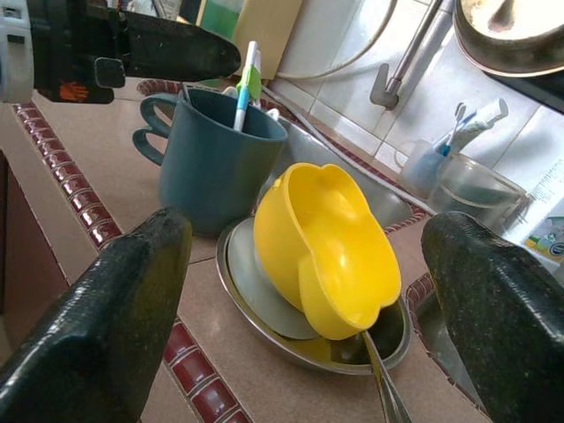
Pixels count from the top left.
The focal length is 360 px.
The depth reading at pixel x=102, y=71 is 0.16 m.
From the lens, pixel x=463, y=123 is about 0.53 m away.
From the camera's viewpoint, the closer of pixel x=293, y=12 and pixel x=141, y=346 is pixel x=141, y=346.
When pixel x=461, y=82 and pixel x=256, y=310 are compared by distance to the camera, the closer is pixel x=256, y=310.
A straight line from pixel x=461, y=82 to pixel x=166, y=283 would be 0.65 m long.
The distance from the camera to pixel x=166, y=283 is 0.08 m.
